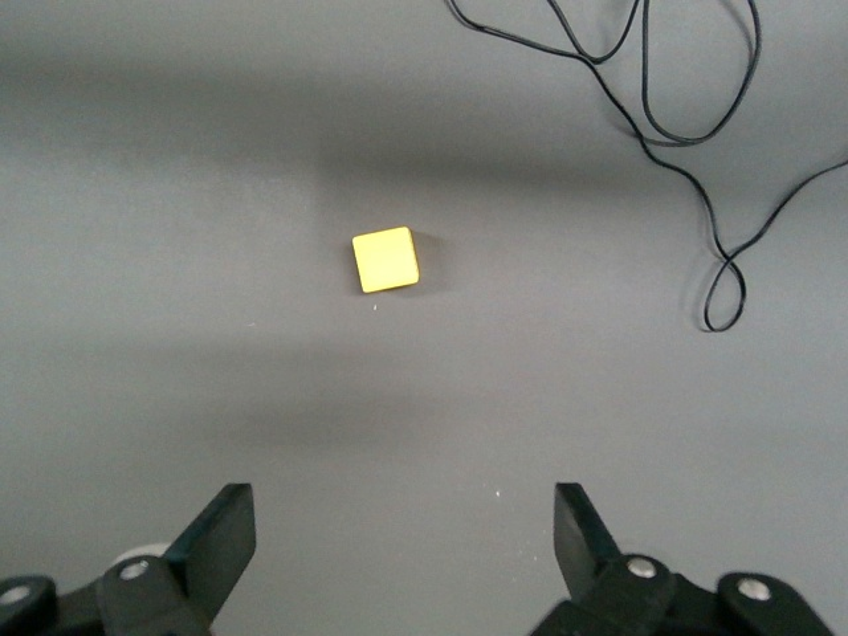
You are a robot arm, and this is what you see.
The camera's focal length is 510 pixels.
Q: Quick one: is the yellow block under 0.03 m wide?
A: No.
